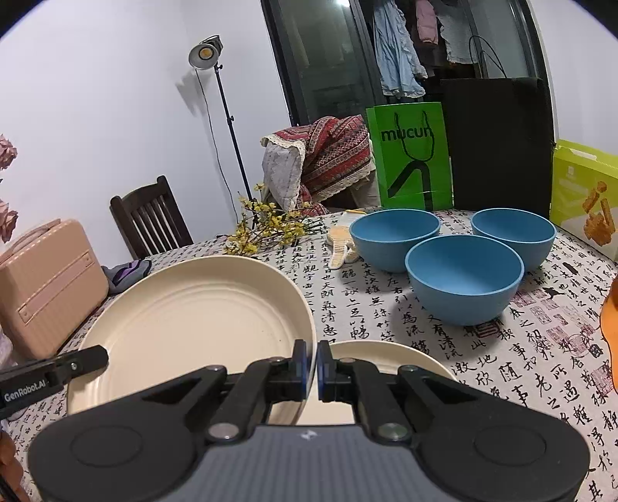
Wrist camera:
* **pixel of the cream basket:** No cream basket in this image
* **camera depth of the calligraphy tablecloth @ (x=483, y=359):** 26.4 cm
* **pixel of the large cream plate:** (x=193, y=321)
